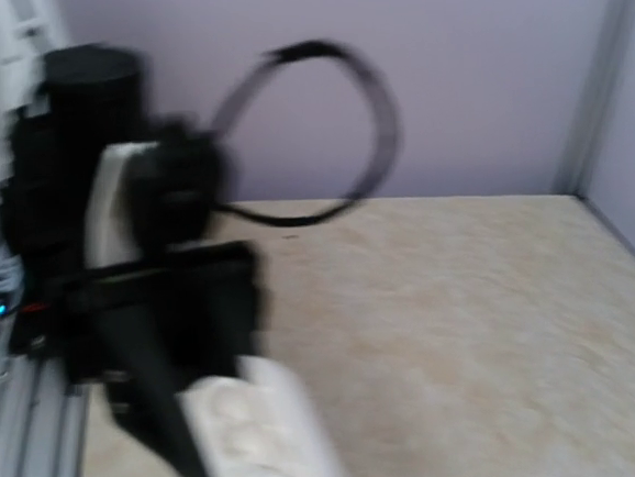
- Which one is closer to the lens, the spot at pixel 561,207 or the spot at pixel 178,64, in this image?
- The spot at pixel 178,64.
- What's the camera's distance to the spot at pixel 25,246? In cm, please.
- 47.0 cm.
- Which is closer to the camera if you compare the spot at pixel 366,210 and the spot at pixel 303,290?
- The spot at pixel 303,290.
